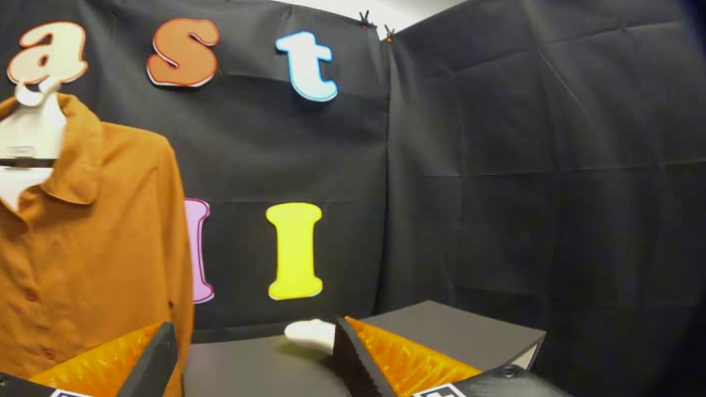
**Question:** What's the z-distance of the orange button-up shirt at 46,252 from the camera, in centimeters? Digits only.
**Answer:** 24.2

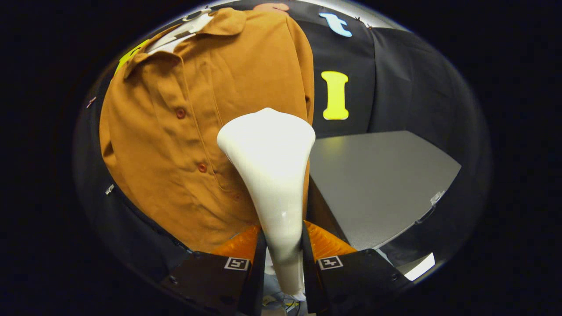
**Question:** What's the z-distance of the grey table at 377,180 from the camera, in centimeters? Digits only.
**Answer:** 21.8

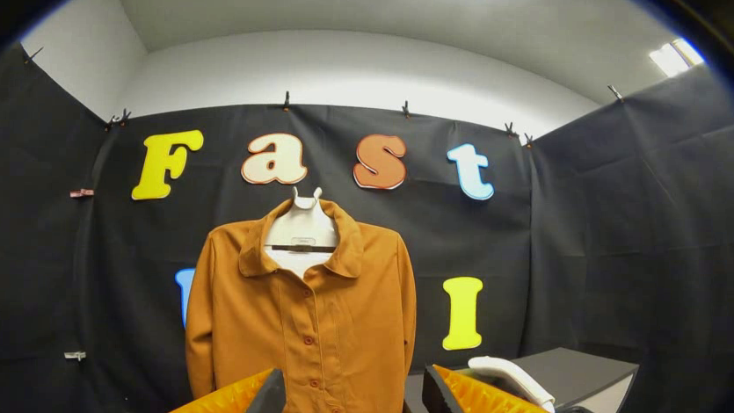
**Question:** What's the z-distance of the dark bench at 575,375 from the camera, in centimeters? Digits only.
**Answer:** 39.6

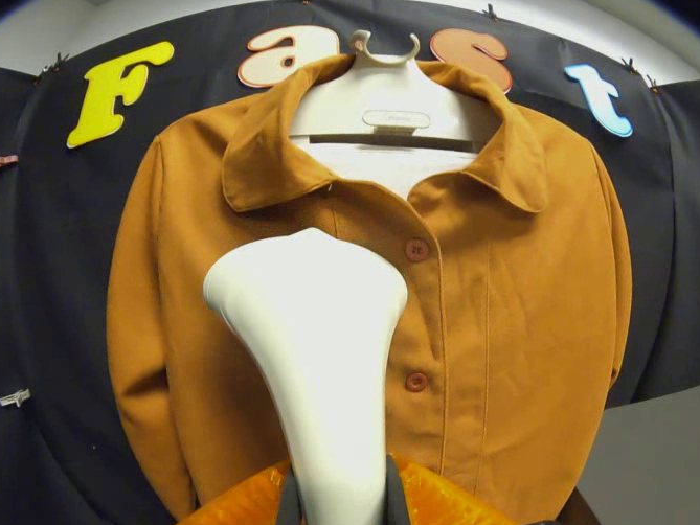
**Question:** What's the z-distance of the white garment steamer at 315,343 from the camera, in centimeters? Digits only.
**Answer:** 11.5

